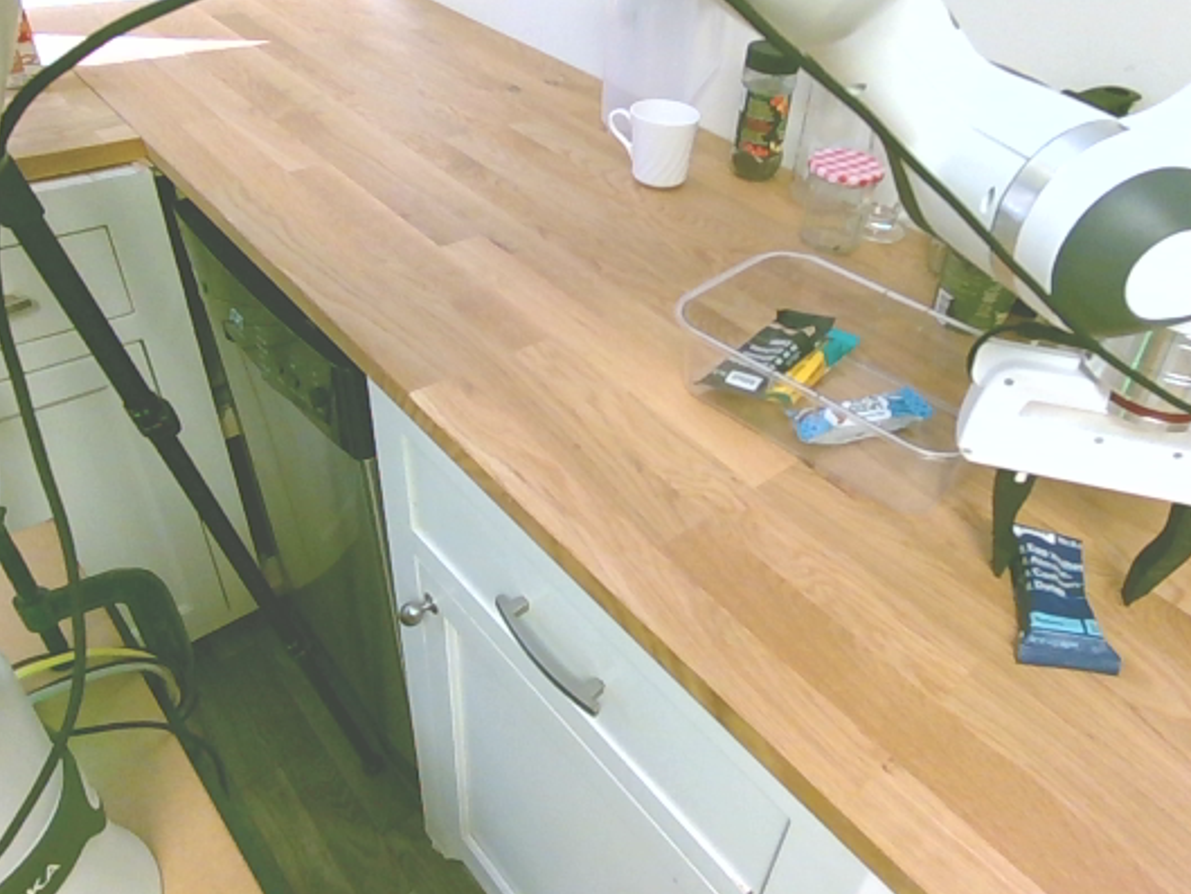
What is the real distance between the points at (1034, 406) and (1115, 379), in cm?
5.0
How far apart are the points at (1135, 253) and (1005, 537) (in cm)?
26.1
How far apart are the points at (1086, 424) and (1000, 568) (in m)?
0.130
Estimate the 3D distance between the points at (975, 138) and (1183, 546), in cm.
30.0
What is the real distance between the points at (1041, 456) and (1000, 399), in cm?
4.7
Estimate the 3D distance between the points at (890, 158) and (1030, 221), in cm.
10.8
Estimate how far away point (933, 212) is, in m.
0.474
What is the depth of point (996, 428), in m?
0.535
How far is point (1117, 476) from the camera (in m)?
0.529
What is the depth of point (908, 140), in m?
0.460
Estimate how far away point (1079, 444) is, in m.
0.525
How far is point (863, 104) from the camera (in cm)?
43.8
